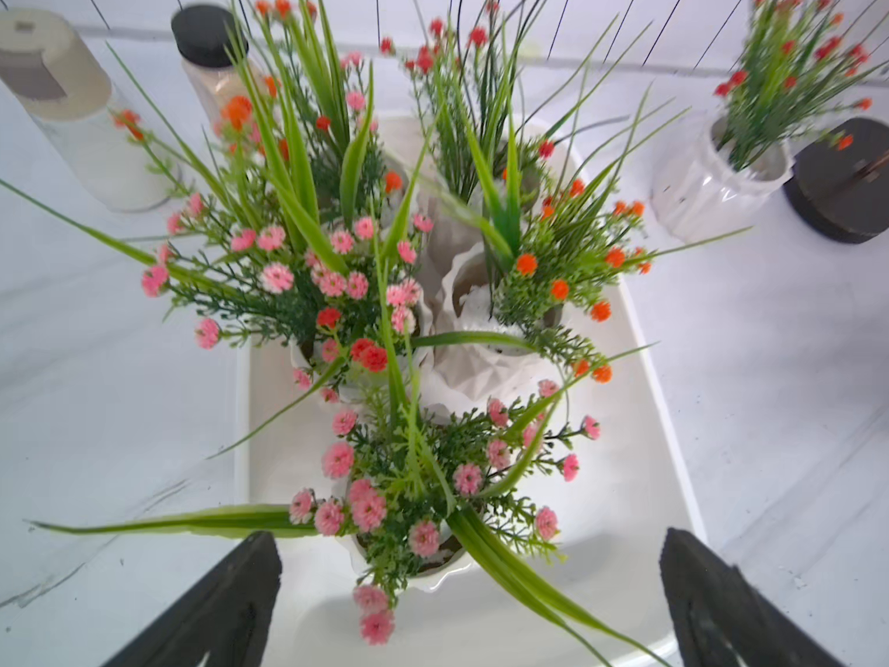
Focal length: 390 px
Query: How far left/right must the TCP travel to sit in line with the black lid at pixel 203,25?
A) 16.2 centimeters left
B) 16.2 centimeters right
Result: A) 16.2 centimeters left
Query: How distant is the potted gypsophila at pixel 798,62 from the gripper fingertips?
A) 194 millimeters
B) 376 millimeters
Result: B) 376 millimeters
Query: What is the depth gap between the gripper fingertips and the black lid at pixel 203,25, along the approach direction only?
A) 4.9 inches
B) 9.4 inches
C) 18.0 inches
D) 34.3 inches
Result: B) 9.4 inches
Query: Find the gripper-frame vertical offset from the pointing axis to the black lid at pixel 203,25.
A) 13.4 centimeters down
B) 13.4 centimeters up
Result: B) 13.4 centimeters up
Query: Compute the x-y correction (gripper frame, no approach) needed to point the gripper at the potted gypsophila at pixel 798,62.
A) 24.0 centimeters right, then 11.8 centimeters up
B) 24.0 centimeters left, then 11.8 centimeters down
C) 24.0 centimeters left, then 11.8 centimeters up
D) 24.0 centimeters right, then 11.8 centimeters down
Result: A) 24.0 centimeters right, then 11.8 centimeters up
